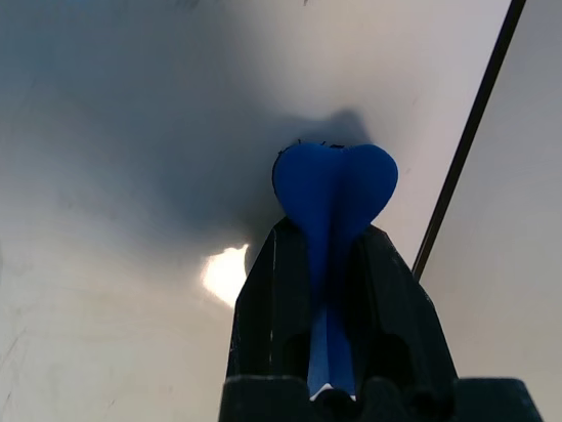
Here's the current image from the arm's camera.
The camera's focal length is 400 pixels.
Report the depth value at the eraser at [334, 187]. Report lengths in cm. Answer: 10.5
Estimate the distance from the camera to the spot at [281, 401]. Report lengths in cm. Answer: 6.0
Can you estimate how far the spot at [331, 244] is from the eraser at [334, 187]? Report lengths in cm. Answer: 1.5
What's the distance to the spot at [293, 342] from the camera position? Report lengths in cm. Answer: 7.7
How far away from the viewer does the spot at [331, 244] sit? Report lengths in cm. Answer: 10.6
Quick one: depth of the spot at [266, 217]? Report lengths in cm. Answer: 13.1
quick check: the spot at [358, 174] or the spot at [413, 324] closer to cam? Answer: spot at [413, 324]
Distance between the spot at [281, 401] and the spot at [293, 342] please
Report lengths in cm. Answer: 1.7
